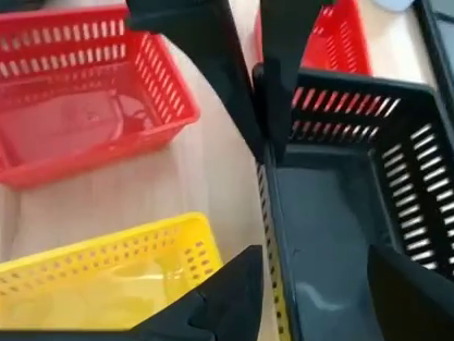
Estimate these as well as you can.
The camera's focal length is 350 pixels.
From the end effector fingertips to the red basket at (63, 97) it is 279 mm.
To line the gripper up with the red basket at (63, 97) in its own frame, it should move 188 mm left and 33 mm up.
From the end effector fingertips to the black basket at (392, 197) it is 152 mm.
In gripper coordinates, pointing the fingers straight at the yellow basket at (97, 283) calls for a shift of 144 mm left and 93 mm down.
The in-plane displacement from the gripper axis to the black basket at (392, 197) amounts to 68 mm right and 29 mm down.
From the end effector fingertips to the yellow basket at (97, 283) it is 211 mm.
